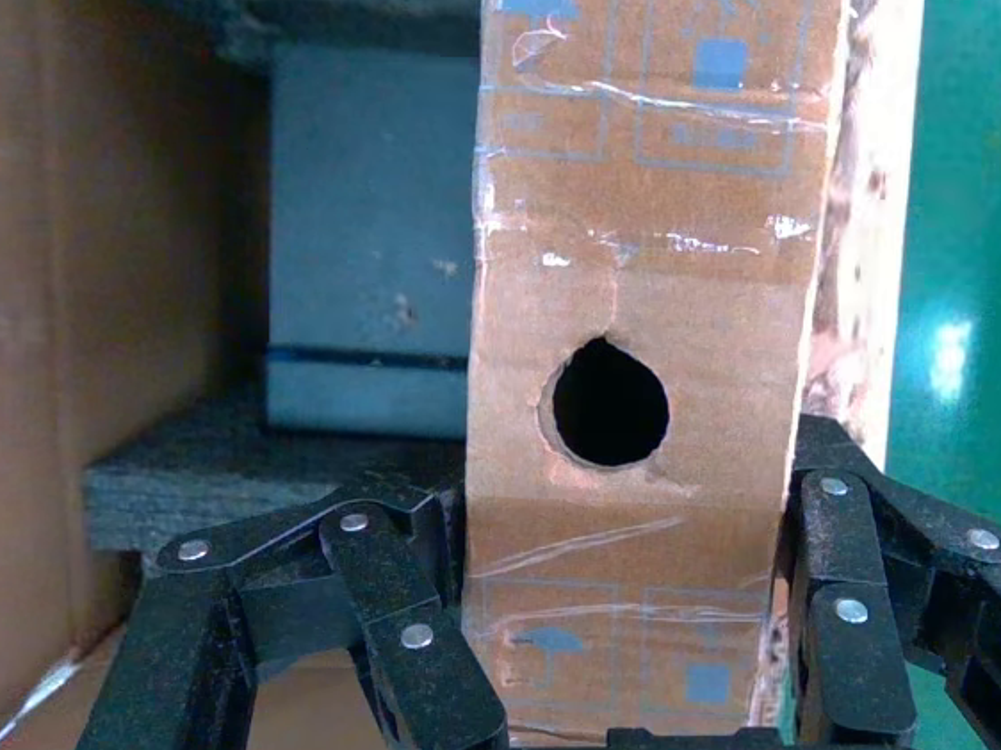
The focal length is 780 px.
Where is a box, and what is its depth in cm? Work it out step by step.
Location: (667, 48)
Opposite edges: (472, 333), (803, 348)
Span in the image = sqrt((803 - 472)^2 + (348 - 333)^2) = 331 px
True span ≈ 4.7 cm
Depth = focal length * true span / span in the image = 780 * 4.7 / 331 = 11.1 cm
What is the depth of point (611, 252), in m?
0.107
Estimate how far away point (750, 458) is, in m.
0.114
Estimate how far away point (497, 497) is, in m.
0.117
